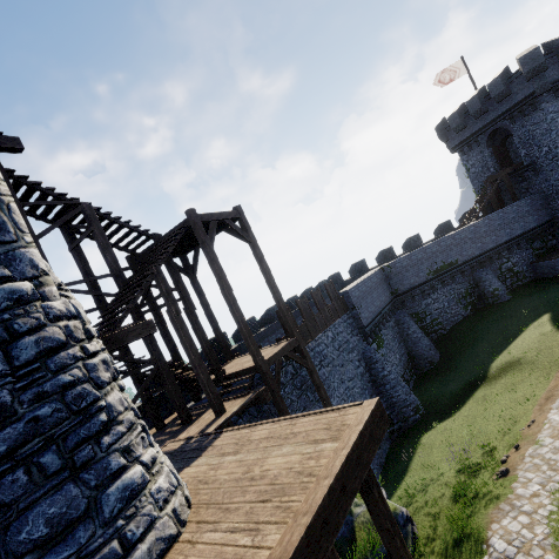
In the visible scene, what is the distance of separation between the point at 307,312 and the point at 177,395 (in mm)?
9066

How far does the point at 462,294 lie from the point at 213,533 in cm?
3220

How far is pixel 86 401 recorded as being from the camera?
5303 mm

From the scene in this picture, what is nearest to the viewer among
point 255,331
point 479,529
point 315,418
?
point 315,418

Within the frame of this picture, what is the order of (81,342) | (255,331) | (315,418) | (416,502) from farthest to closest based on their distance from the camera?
(255,331)
(416,502)
(315,418)
(81,342)

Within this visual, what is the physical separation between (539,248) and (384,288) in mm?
15800

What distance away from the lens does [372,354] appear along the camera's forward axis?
2326 centimetres

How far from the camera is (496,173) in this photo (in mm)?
38426

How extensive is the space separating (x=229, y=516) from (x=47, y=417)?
297cm

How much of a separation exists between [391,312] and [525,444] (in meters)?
17.2

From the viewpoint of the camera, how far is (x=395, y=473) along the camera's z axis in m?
18.0

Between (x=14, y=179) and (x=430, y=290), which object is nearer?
(x=14, y=179)

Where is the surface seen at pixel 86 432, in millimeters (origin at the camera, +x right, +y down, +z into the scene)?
(-2822, 2243, 5090)

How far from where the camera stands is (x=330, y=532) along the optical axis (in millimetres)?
4573

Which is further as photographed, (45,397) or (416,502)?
(416,502)

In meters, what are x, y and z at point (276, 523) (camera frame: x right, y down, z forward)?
(-0.04, 3.18, 4.62)

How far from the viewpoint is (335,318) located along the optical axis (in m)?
21.9

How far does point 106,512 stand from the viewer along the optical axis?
4.78 metres

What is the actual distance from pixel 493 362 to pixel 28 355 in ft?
81.5

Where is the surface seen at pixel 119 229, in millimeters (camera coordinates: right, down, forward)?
(-6006, -1806, 13819)

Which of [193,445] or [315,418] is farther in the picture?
[193,445]

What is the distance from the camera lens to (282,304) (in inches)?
618

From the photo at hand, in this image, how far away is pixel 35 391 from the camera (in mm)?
4827
